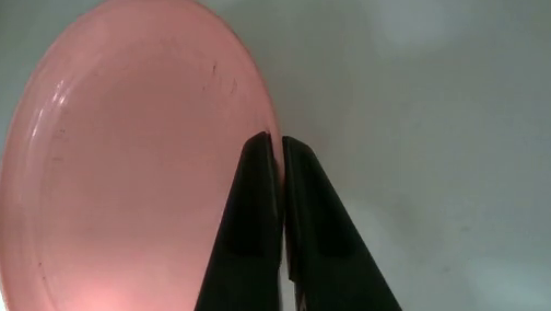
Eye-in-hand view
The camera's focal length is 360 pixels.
Quick one: depth of the plate near (x=120, y=180)? Answer: The plate near (x=120, y=180) sits about 16.7 cm away.
distance from camera to the spot at pixel (x=38, y=168)? Answer: Maybe 18.0 cm.
From the plate near (x=120, y=180), how far is the spot at pixel (x=38, y=168)? Answer: They're about 5.3 cm apart.
The spot at pixel (x=79, y=94) is it farther from camera than the spot at pixel (x=544, y=303)? Yes or no? Answer: Yes
Estimate, in the real 3D scene, the distance from the spot at pixel (x=157, y=29) to the spot at pixel (x=544, y=303). Answer: roughly 17.6 cm
Depth to the spot at pixel (x=434, y=245), please. Answer: Approximately 14.4 cm.
